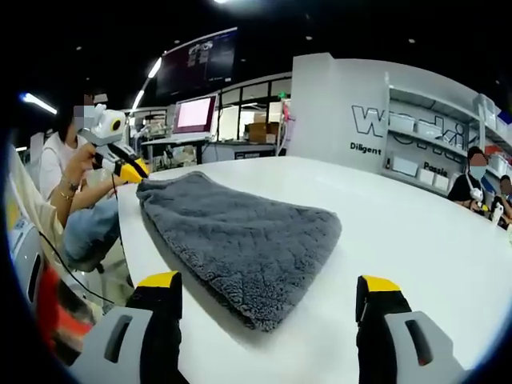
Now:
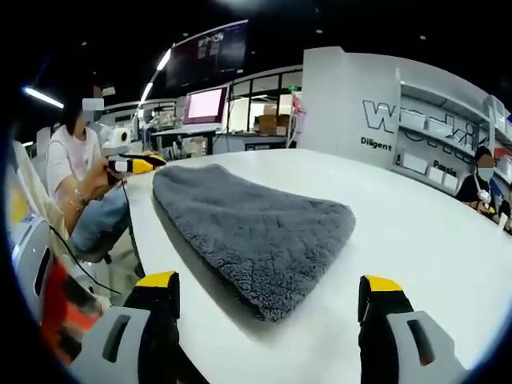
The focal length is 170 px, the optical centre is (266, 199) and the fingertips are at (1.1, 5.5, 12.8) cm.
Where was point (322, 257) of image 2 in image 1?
[311, 267]
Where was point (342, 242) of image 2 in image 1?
[329, 250]
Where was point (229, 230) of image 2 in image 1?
[217, 242]
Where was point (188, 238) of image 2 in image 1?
[177, 251]
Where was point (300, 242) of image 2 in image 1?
[288, 252]
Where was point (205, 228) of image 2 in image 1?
[194, 241]
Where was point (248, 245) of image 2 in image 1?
[237, 257]
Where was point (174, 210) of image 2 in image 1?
[162, 223]
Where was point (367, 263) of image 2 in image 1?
[357, 269]
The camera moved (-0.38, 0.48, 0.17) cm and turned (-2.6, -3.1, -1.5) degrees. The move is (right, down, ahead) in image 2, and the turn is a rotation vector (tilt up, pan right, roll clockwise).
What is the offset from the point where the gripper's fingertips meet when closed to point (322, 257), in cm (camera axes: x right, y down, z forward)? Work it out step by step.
Same point in image 1: (311, 267)
Lens distortion: small
With the camera's turn undone = (311, 267) rotated by (2.6, 3.1, 1.5) degrees = (318, 260)
Disparity in x = 318 - 322 = -4 px, too small to triangulate
Depth: about 13.1 cm
Right of the camera: about 4.8 cm
Down from the camera: about 4.8 cm
Offset = (right, down, depth) - fingertips = (4.8, 4.8, 13.1) - (1.1, 5.5, 12.8) = (3.7, -0.7, 0.3) cm
If I closed now, would that point be between the fingertips? maybe
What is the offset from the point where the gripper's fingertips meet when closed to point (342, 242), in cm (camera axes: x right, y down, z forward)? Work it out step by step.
Same point in image 1: (329, 250)
Lens distortion: small
With the camera's turn undone = (329, 250) rotated by (2.6, 3.1, 1.5) degrees = (338, 244)
Disparity in x = 338 - 342 = -4 px, too small to triangulate
Depth: about 15.7 cm
Right of the camera: about 7.7 cm
Down from the camera: about 4.3 cm
Offset = (right, down, depth) - fingertips = (7.7, 4.3, 15.7) - (1.1, 5.5, 12.8) = (6.6, -1.2, 2.9) cm
If I closed now, would that point be between the fingertips? no
